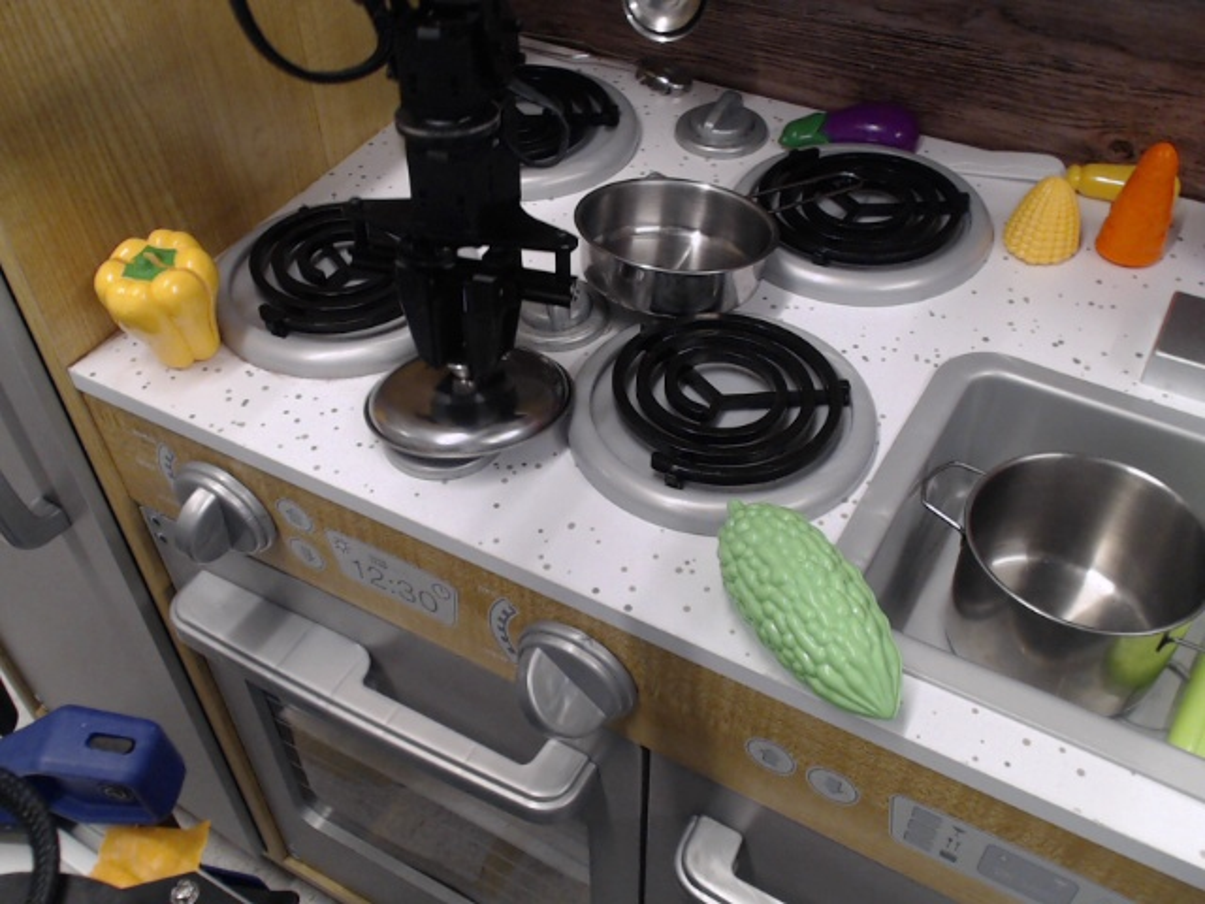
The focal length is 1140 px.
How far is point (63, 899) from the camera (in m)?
0.25
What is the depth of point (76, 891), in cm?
25.4
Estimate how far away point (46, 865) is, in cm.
25.8
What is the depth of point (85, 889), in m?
0.25
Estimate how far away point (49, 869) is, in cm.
25.8
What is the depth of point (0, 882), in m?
0.26
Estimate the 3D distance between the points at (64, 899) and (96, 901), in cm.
0.7
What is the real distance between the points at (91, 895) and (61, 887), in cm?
0.8
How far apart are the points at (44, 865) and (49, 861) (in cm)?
0.1
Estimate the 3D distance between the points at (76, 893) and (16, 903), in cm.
1.3
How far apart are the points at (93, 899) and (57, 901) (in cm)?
0.8
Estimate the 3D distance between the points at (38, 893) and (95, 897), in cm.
1.3
